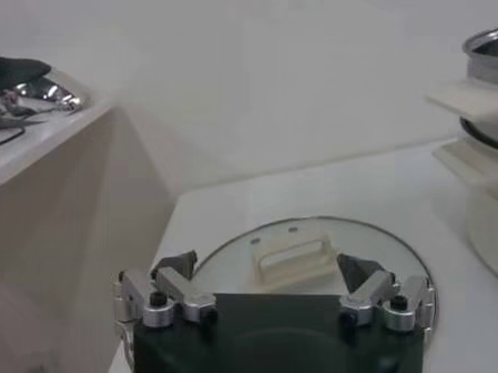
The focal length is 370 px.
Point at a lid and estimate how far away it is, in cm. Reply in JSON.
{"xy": [278, 260], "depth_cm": 40.3}
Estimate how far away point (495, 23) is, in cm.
59.1
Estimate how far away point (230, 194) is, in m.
0.657
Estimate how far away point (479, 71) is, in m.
0.310
